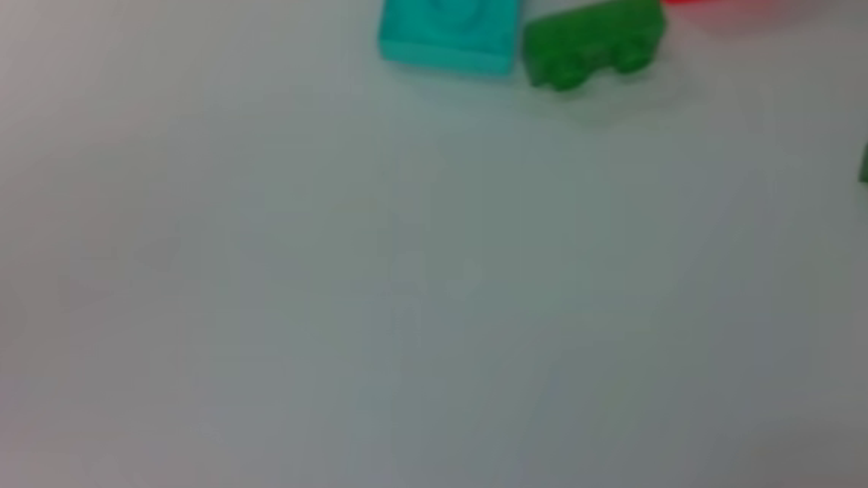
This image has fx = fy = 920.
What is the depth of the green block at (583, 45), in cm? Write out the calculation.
True size: about 3.3 cm
Opposite edges: (524, 61), (664, 25)
Apparent size = sqrt((664 - 524)^2 + (61 - 25)^2) = 145 px
Distance = focal length * true size / apparent size = 920 * 3.3 / 145 = 20.9 cm
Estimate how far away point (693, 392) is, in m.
0.206
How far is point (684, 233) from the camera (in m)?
0.214
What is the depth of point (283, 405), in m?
0.205
